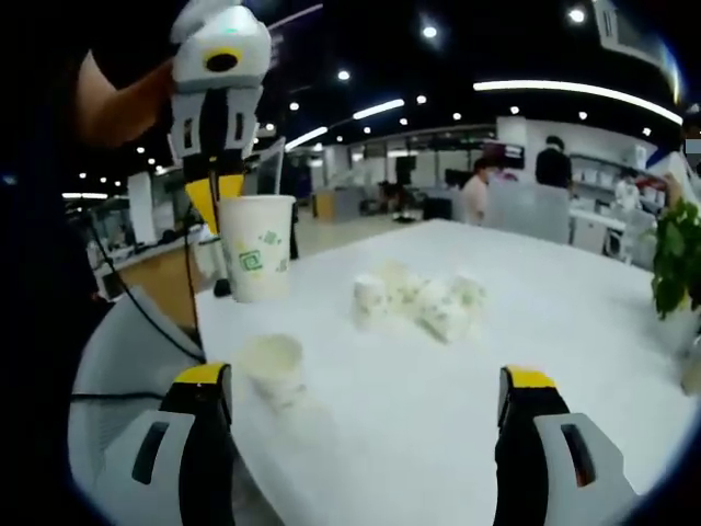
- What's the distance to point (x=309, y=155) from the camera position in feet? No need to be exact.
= 17
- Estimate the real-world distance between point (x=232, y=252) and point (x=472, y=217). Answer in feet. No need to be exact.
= 8
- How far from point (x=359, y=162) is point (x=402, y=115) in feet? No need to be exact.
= 5
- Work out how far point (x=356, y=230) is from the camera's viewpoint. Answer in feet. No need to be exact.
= 14
